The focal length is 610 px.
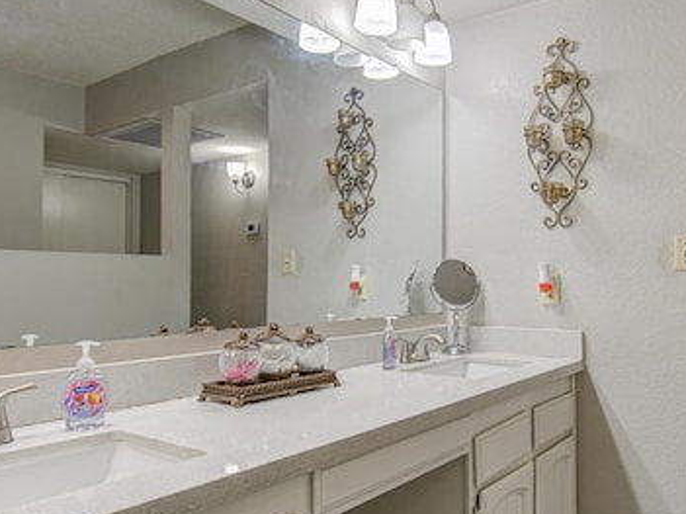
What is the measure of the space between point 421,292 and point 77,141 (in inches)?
54.9

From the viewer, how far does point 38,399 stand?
51.1 inches

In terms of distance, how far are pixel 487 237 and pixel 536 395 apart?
720 mm

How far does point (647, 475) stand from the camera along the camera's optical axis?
1916 millimetres

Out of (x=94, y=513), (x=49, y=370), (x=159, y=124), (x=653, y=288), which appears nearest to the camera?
(x=94, y=513)

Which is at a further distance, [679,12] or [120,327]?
[679,12]

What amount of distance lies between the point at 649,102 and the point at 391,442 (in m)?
1.45

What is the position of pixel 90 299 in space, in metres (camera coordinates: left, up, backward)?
(0.55, -0.09, -1.43)

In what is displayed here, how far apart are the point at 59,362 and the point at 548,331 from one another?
1555 mm

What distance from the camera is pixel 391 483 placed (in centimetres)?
130

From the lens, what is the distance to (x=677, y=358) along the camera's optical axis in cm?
186

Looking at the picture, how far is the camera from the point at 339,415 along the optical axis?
1342mm

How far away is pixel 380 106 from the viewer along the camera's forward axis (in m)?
2.26

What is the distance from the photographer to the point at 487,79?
2.33 meters

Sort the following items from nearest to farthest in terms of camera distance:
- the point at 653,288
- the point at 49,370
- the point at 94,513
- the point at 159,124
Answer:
the point at 94,513 < the point at 49,370 < the point at 159,124 < the point at 653,288

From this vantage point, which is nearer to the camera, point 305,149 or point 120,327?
point 120,327

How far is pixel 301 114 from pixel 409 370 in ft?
2.99

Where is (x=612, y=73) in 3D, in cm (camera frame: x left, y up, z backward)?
(-94, 64, -200)

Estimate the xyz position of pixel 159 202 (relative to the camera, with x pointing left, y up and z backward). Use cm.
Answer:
(44, 14, -158)

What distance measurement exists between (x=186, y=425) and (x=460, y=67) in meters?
1.78

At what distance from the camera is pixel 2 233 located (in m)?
1.32

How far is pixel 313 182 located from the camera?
81.8 inches
